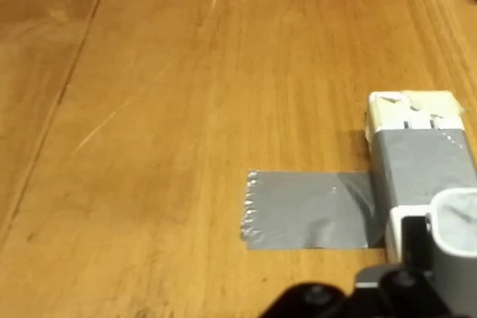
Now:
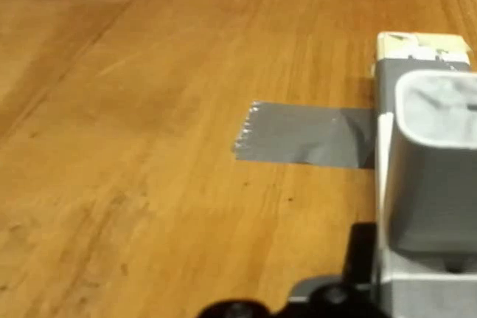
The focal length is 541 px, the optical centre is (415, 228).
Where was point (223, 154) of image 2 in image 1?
[233, 244]
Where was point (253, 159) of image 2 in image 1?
[265, 247]
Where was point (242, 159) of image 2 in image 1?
[253, 249]
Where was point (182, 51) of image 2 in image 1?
[159, 108]
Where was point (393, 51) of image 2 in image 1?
[388, 118]
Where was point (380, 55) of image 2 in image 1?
[377, 124]
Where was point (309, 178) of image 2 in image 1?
[323, 265]
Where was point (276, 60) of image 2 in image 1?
[261, 113]
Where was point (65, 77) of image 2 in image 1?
[42, 155]
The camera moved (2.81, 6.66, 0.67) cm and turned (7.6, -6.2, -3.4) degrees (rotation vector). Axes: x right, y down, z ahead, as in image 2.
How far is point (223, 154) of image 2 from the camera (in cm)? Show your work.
Match in image 1: (233, 244)
Lens distortion: small
Without the rotation = (233, 244) rotated by (-7.6, 6.2, 3.4) degrees = (292, 306)
Parallax in y = 306 - 154 = 152 px
Pixels from centre = 306 - 228 = 78 px
Depth = (focal length * move down - pixels from centre * move ahead) / parallax = (541 * 6.66 - 78 * 0.67) / 152 = (3603.06 - 52.26) / 152 = 3550.8 / 152 = 23.4 cm
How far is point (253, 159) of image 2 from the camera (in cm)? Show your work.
Match in image 1: (265, 247)
Lens distortion: small
Without the rotation = (265, 247) rotated by (-7.6, 6.2, 3.4) degrees = (322, 311)
Parallax in y = 311 - 159 = 152 px
Pixels from centre = 311 - 228 = 83 px
Depth = (focal length * move down - pixels from centre * move ahead) / parallax = (541 * 6.66 - 83 * 0.67) / 152 = (3603.06 - 55.61) / 152 = 3547.45 / 152 = 23.3 cm
